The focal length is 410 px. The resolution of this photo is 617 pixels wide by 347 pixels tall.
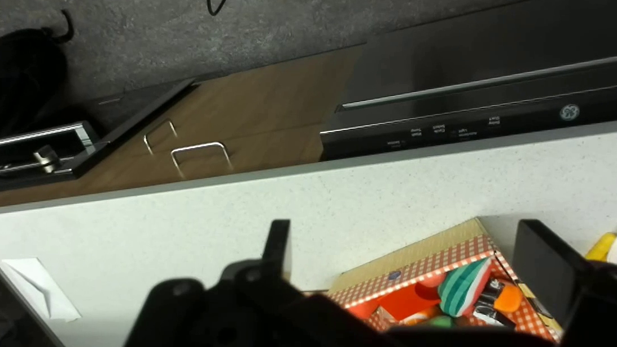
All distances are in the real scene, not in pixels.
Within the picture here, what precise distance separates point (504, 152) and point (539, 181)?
6.0cm

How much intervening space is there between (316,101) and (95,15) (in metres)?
1.137

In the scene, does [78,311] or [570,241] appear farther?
[78,311]

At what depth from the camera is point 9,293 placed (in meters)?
0.872

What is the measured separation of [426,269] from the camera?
0.482 m

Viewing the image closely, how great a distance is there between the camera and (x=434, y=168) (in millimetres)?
510

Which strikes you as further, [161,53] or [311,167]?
[161,53]

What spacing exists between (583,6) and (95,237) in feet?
3.045

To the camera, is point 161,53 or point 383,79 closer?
point 383,79

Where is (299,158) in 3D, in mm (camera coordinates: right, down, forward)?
(-13, -22, 613)

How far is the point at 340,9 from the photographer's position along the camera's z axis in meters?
1.317

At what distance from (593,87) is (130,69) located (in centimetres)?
154.2

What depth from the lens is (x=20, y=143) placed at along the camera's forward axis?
1.081 metres

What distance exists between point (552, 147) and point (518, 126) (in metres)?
0.063

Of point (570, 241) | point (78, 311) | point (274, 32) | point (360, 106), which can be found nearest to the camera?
point (570, 241)

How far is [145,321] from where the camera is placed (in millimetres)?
97

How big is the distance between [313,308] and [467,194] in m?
0.470

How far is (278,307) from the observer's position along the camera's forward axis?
9.6 centimetres

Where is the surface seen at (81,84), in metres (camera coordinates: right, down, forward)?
(-0.911, -0.358, 1.697)

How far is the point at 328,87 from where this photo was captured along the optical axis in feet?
2.870

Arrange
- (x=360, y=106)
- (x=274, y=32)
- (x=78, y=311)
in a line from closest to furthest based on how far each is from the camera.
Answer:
(x=360, y=106), (x=78, y=311), (x=274, y=32)

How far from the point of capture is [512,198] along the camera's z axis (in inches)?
19.94

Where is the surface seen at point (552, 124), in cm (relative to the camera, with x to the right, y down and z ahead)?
(30.0, -6.0, 50.3)
